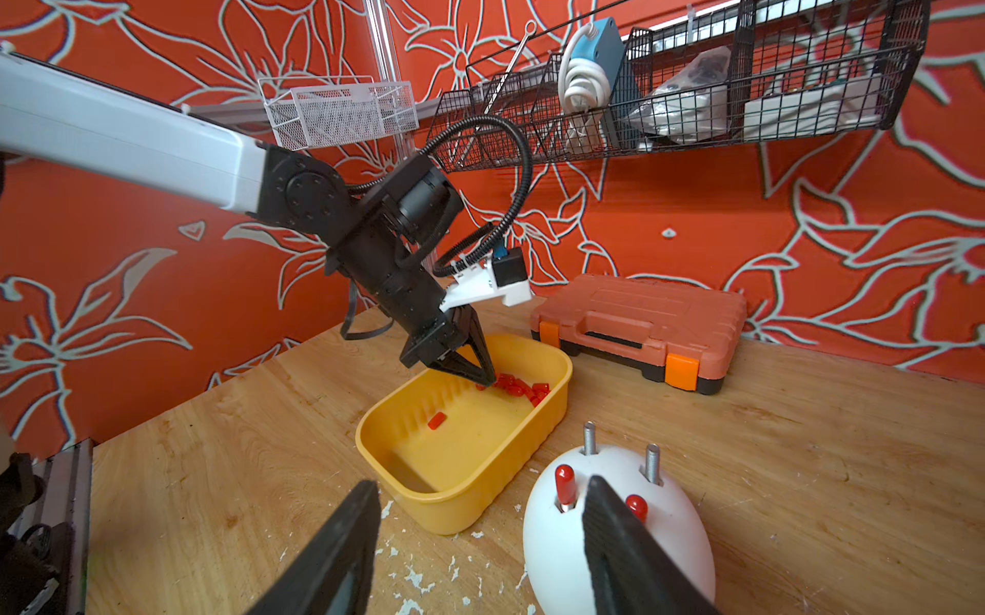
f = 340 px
1. Do I correct left or right to get aligned with the bare screw seen at column 654, row 479?
Right
2. Tell me whether the yellow plastic tray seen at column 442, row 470 is left or right of the end effector.
Left
3. After going 100 mm forward, am I still short of the yellow plastic tray?
Yes
4. So how far away from us is the bare screw seen at column 654, row 479 in this picture?
215 mm
